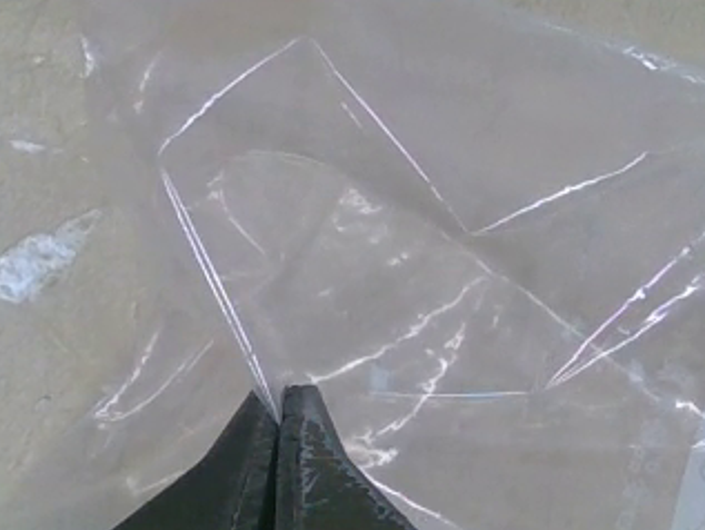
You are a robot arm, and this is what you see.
**Question:** distance from the spot at pixel x=23, y=301 to the spot at pixel x=416, y=484 in centimeters?
**Answer:** ~10.4 centimetres

**Question:** If I'm looking through this camera, how far away is the spot at pixel x=416, y=484 in centimeters?
**Answer:** It's 21.4 centimetres away.

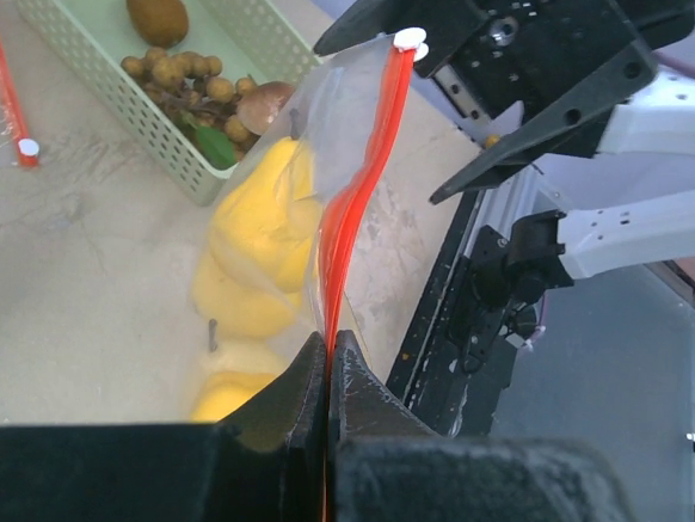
**Question:** distance from the spot at pixel x=235, y=43 to the spot at pixel x=299, y=362 in centimeters?
**Answer:** ~56.8 centimetres

**Question:** If I'm looking through this camera, how far away is the spot at pixel x=400, y=320 in centimeters?
**Answer:** It's 55.8 centimetres away.

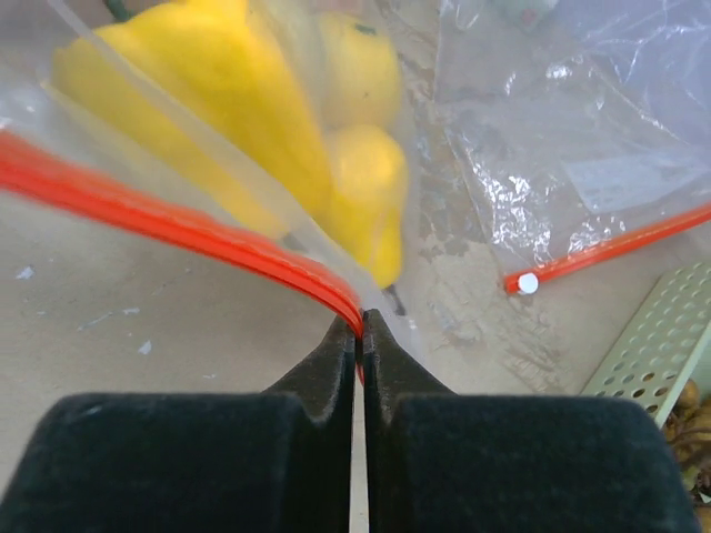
**Question:** distance from the spot at pixel x=263, y=112 to the spot at pixel x=133, y=289 in centimeters?
**Answer:** ~13.4 centimetres

**Question:** If I'm looking through this camera, how far away is the spot at pixel x=90, y=229 in centimeters?
**Answer:** It's 24.0 centimetres away.

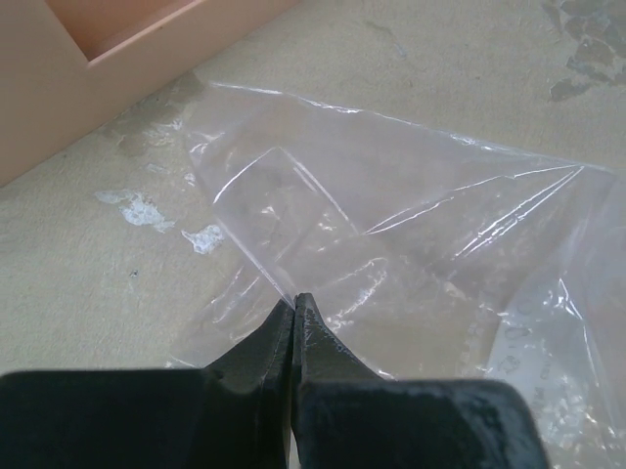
**Question:** distance from the spot at pixel x=262, y=287 to the spot at pixel x=426, y=319 in centimeters?
**Answer:** ~9.3 centimetres

**Question:** If I'm looking through this camera, how far away is the spot at pixel x=426, y=319 in centimeters?
**Answer:** It's 21.3 centimetres away.

